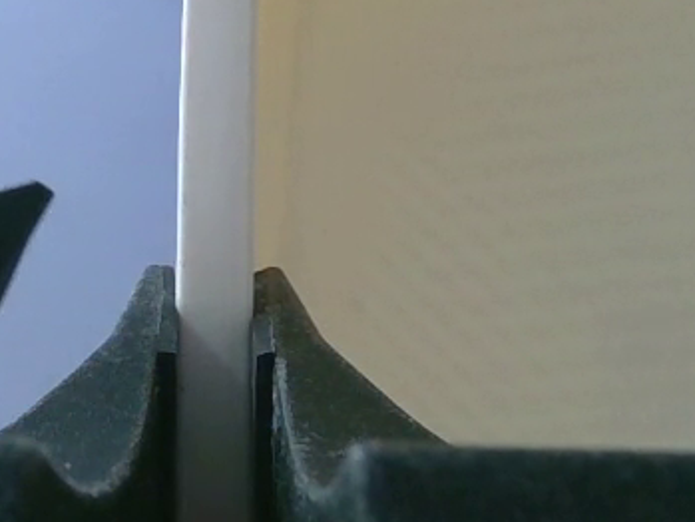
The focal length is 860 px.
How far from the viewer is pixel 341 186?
251mm

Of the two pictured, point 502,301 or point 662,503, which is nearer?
point 662,503

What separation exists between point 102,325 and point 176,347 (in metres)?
0.719

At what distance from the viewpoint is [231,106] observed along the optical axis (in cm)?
12.5

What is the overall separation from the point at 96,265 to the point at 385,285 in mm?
618

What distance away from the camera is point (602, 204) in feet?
0.871

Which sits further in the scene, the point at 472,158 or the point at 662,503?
the point at 472,158

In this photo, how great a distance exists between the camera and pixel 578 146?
26.6cm

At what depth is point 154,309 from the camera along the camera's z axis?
11.8 cm

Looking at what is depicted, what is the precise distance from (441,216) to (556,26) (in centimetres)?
7.0

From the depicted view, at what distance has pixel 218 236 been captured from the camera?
119 millimetres

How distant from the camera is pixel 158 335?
107 mm

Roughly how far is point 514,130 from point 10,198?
27.6 cm

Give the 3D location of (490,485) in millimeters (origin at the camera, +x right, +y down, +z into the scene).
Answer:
(5, 9, 36)

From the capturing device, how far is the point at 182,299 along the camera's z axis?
117mm

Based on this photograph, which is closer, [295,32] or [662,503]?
[662,503]

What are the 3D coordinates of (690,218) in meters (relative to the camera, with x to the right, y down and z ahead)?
(0.099, -0.013, 0.268)

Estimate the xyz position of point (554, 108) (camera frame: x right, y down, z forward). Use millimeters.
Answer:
(61, -46, 266)

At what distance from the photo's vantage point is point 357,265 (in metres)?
0.249

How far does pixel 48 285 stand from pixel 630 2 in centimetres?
66.6
